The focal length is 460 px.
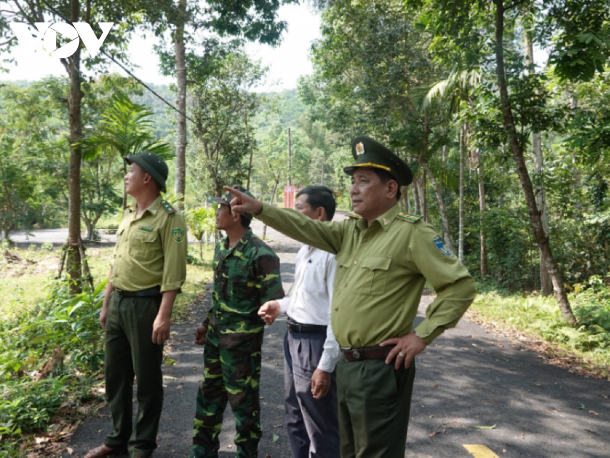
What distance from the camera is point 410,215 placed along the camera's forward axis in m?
2.25

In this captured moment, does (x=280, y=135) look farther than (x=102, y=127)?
Yes

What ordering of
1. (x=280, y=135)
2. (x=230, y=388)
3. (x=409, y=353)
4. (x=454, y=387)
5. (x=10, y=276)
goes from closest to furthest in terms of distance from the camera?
1. (x=409, y=353)
2. (x=230, y=388)
3. (x=454, y=387)
4. (x=10, y=276)
5. (x=280, y=135)

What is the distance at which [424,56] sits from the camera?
42.9ft

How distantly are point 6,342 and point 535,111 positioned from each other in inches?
309

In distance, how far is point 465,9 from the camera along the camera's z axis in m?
7.22

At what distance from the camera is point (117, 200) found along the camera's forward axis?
17282mm

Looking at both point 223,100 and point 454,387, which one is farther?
point 223,100

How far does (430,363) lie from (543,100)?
4493 millimetres

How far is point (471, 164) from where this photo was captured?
1435 centimetres

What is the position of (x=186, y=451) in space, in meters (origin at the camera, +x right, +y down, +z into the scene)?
(-0.88, 1.66, 3.44)

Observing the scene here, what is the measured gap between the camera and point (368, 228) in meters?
2.36

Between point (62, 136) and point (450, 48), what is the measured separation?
14875mm

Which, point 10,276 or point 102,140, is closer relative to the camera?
point 102,140

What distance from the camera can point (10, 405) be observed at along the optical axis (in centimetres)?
341

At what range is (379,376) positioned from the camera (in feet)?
6.85

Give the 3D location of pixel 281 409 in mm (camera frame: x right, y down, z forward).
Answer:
(-216, 1684, 4297)

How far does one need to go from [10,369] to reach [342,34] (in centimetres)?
1349

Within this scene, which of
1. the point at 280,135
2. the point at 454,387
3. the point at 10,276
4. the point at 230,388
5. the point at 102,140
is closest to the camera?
the point at 230,388

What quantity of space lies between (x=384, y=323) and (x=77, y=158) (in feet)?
18.1

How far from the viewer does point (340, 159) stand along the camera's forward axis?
105 ft

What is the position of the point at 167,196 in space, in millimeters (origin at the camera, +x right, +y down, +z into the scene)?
(-3126, -744, 10453)

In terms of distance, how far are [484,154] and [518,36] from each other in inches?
200
